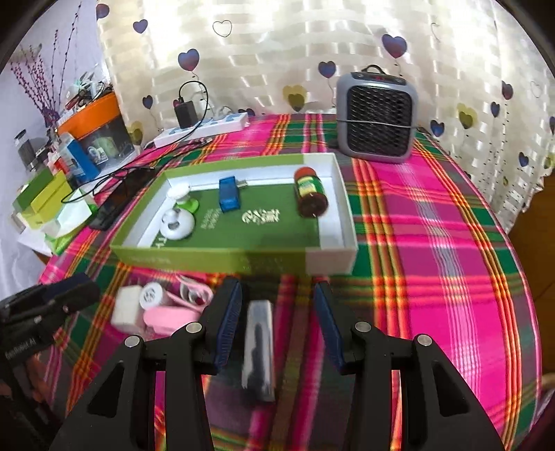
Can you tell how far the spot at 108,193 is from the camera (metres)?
About 0.343 metres.
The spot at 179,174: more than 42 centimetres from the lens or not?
No.
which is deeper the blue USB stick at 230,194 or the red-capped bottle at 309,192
The blue USB stick.
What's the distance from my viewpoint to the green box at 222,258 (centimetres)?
About 16.3 centimetres.
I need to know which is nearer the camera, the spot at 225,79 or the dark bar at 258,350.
The dark bar at 258,350.
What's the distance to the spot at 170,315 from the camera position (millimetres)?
About 137 millimetres.
